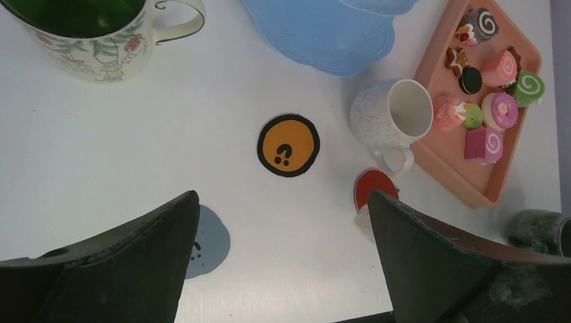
If the gripper must move toward the green mug, should it shift right or left in this view? Answer in JSON.
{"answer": "left"}

If this photo were printed as a transparency, would the green mug appear on the right or left when viewed face-up? Answer in JSON.
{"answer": "left"}

